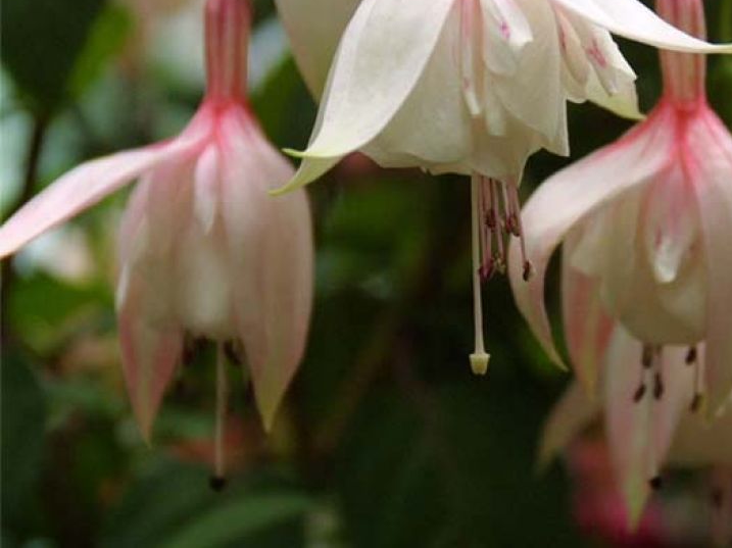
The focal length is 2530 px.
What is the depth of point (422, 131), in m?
0.305
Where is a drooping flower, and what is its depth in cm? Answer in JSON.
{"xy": [478, 53], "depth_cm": 31.0}
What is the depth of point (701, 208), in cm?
32.8
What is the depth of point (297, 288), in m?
0.338
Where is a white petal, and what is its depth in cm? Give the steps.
Location: (267, 262)
Endpoints: (249, 118), (267, 428)
Apparent span = √((267 − 249)² + (428 − 118)²) = 311 px
True span ≈ 4.1 cm
Distance from the camera = focal length × true span / apparent span = 2530 × 4.1 / 311 = 33.4 cm
